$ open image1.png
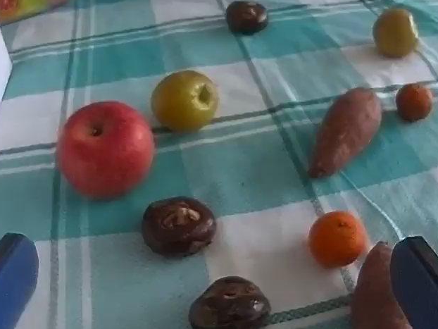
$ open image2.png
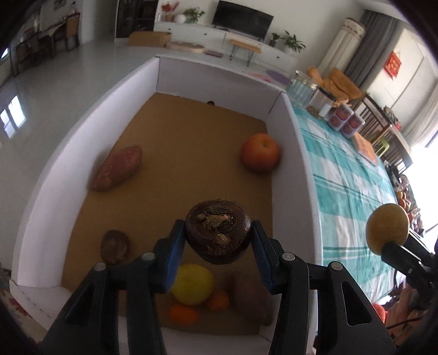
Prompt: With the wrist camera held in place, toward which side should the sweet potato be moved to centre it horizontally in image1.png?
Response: Left.

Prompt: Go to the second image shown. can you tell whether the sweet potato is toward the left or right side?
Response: Left.

